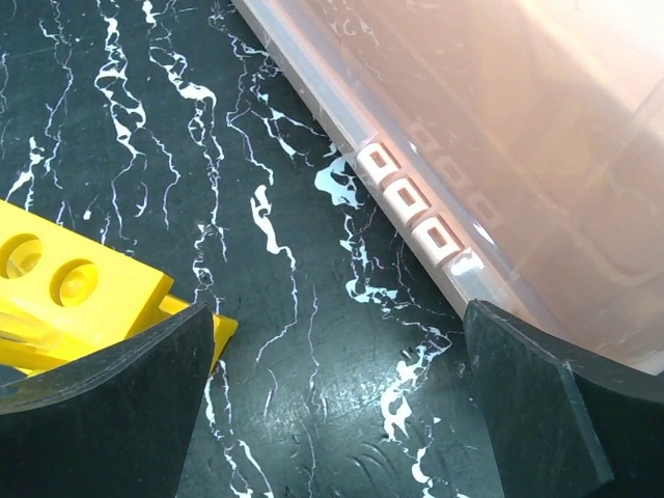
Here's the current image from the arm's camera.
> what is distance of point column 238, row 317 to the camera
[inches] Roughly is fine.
11 inches
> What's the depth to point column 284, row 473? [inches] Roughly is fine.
9 inches
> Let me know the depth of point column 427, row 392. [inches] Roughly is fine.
10 inches
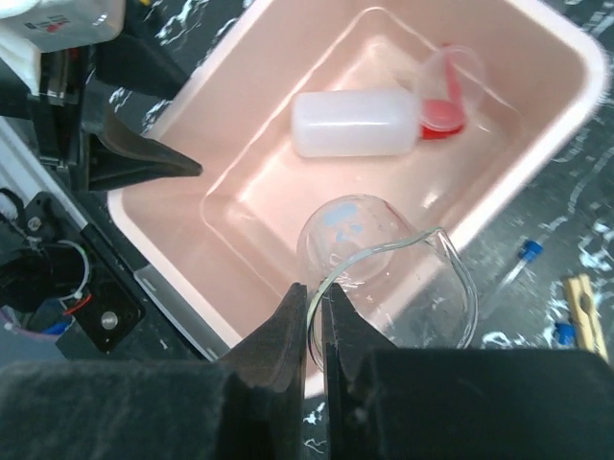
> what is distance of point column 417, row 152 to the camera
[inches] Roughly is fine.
15 inches
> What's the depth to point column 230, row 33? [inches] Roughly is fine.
11 inches
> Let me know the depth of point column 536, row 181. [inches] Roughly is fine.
15 inches
